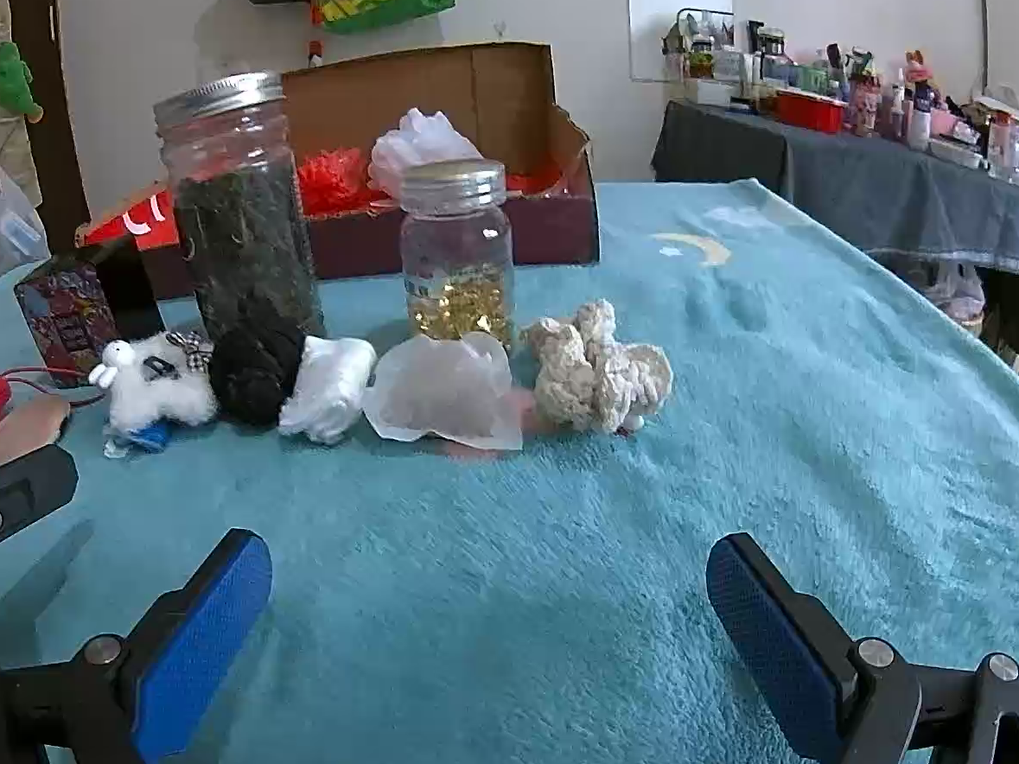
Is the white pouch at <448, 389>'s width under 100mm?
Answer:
Yes.
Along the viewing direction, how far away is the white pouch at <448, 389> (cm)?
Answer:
17.5cm, roughly.
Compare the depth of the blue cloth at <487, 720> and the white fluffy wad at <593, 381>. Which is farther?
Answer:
The white fluffy wad is the more distant one.
